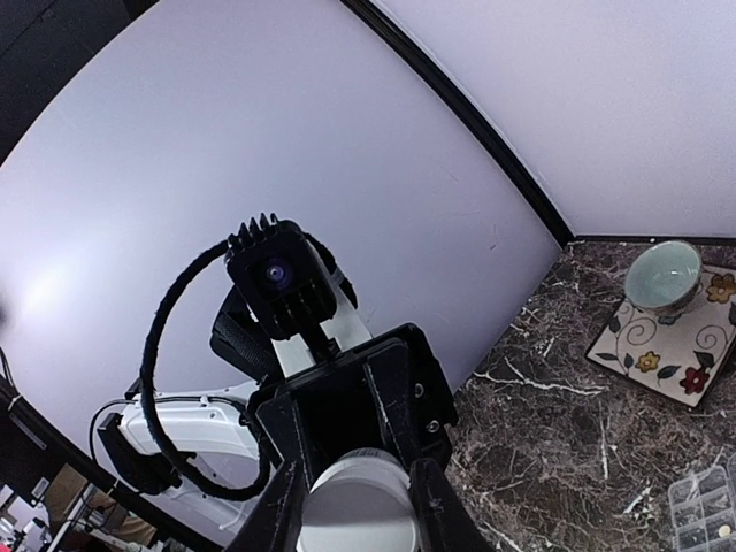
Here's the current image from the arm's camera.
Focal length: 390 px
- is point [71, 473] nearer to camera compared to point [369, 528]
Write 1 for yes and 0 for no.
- 0
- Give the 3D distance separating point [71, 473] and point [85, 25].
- about 288.7 cm
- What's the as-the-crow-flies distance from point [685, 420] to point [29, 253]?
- about 100.8 cm
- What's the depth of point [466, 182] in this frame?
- about 74.0 cm
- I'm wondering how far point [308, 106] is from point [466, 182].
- about 33.4 cm
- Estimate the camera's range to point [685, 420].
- about 31.8 cm
